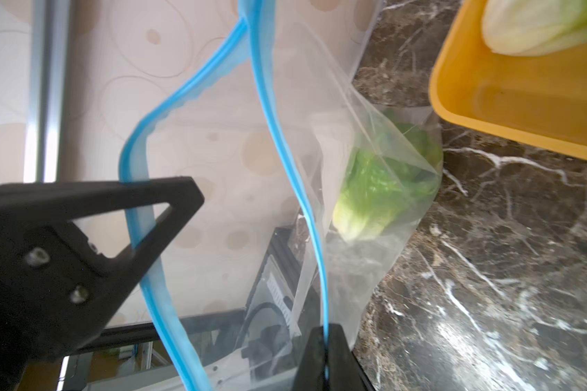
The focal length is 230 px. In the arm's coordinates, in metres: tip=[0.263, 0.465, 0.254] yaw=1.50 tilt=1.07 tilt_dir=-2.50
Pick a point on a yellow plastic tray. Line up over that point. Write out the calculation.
Yellow plastic tray: pixel (574, 101)
Spot straight below the gripper: (502, 300)
Gap right in the image ≈ 0.086 m
Gap up in the image ≈ 0.173 m
Image right, in the arm's axes = (cos(yaw), sin(yaw)) = (cos(1.50), sin(1.50)) = (0.071, 0.997)
Image up, in the arm's axes = (-sin(yaw), cos(yaw)) = (-0.997, 0.071)
Move = gap right × image right + gap up × image up = 0.086 × (0.071, 0.997) + 0.173 × (-0.997, 0.071) = (-0.166, 0.098) m
New position = tip + move = (0.263, 0.465) + (-0.166, 0.098) = (0.097, 0.563) m
Length of the move = √((-0.166)² + 0.098²) = 0.193 m
Lined up already (within 0.02 m)? 0.193 ≥ 0.02, so no
